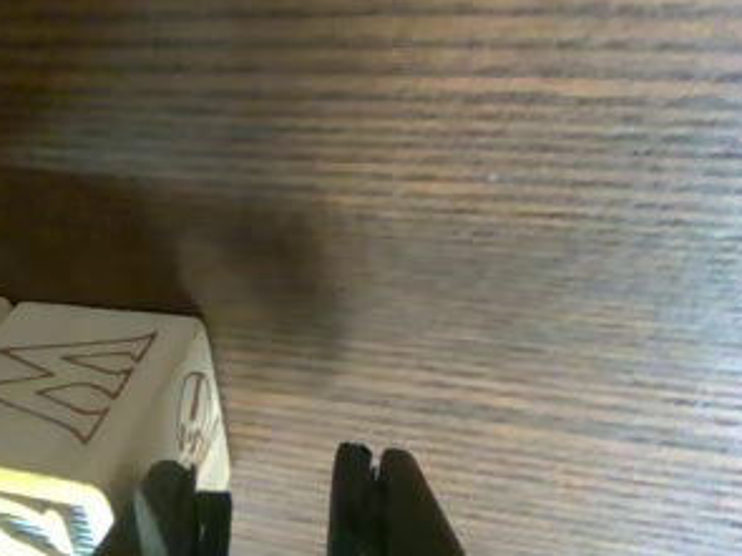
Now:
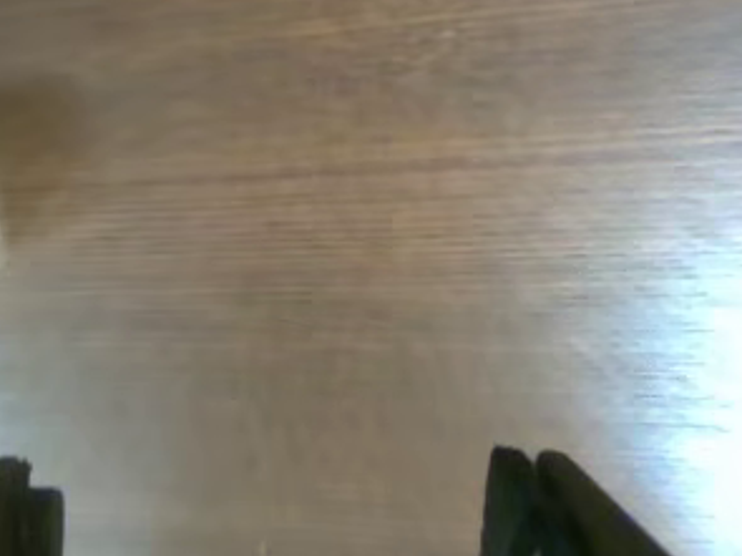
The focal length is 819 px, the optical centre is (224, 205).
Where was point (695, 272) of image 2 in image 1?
out of view
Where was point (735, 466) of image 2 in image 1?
out of view
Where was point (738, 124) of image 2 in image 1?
out of view
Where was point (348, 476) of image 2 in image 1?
out of view
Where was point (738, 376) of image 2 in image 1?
out of view
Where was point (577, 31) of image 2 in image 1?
out of view
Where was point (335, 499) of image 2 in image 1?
out of view
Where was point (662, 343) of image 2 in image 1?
out of view
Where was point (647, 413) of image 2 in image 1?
out of view
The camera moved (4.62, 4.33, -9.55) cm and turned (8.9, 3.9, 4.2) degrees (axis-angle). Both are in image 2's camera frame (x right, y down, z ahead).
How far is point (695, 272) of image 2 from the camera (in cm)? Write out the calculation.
Match in image 1: out of view, so can't triangulate
Estimated depth ≈ 17.8 cm
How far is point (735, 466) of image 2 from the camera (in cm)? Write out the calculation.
Match in image 1: out of view, so can't triangulate
Estimated depth ≈ 19.2 cm
